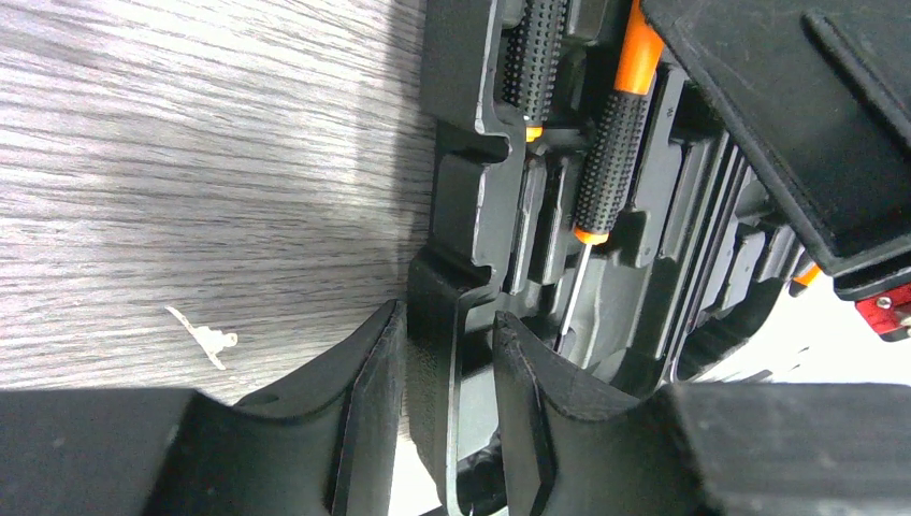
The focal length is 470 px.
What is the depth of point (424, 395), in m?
0.145
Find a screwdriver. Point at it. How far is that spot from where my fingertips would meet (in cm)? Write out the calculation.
Where the fingertips would meet: at (445, 316), depth ≈ 14.9 cm
Screwdriver: at (608, 166), depth ≈ 14.1 cm
Ahead = object depth - fingertip depth = 14.1 - 14.9 = -0.8 cm
Right of the fingertips ≈ 5.0 cm
Down from the fingertips ≈ -4.7 cm
Straight-line distance = sqrt(ahead^2 + right^2 + down^2) = sqrt((-0.8)^2 + 5.0^2 + (-4.7)^2) = 6.9 cm
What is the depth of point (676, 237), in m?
0.206
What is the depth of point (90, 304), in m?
0.097
